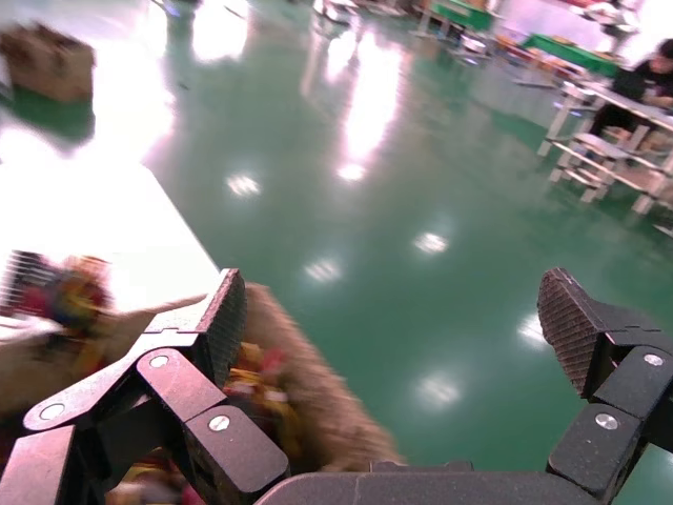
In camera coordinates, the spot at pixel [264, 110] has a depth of 3.28 m.
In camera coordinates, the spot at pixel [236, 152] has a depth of 2.71 m.
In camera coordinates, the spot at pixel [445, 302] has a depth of 2.03 m.
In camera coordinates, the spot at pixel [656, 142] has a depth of 3.52 m.
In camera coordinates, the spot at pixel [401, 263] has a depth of 2.19 m.
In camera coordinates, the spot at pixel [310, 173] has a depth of 2.72 m.
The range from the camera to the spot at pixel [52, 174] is 0.93 m.
